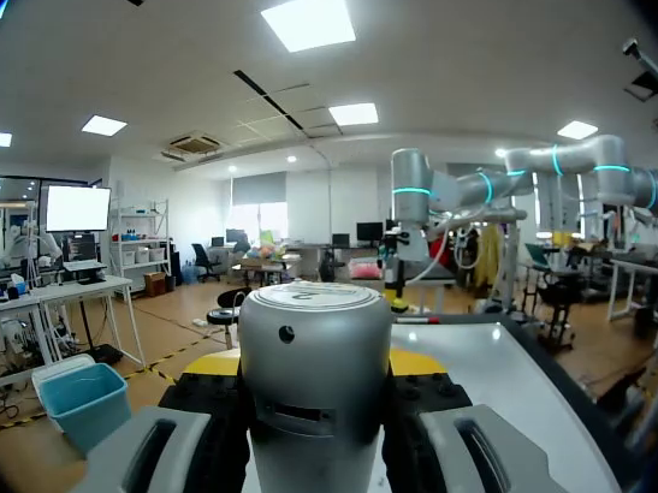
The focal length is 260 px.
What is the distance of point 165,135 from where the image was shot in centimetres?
302.6

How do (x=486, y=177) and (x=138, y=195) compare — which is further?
(x=138, y=195)

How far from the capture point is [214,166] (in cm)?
478.8

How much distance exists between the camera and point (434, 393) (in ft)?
0.22

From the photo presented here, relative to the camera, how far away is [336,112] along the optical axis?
3.00 metres

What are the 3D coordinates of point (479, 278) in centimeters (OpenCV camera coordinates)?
(224.4, 48.1, 331.1)

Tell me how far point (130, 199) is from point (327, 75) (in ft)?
13.26

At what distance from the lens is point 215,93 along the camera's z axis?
2.25 meters

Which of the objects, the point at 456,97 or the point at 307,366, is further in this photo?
the point at 456,97

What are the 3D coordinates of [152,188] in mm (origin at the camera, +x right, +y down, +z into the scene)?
(-3483, -1146, 4056)

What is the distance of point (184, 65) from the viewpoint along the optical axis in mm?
1606

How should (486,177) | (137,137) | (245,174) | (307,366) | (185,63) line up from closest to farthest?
(307,366)
(486,177)
(185,63)
(137,137)
(245,174)

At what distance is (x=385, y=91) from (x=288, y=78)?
1125mm

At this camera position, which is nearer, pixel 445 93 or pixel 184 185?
pixel 445 93

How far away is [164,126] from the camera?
2.74m

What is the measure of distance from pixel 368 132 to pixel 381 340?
417.1 cm

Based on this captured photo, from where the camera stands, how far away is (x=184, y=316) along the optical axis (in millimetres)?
2786

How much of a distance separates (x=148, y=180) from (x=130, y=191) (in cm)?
47.6

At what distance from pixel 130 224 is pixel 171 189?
1214 mm

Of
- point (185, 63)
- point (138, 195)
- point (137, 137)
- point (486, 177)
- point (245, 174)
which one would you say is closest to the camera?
point (486, 177)

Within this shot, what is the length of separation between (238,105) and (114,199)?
2.88 m

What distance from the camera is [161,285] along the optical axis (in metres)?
3.73

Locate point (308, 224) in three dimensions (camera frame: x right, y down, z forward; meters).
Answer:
(-0.410, -0.447, 5.109)
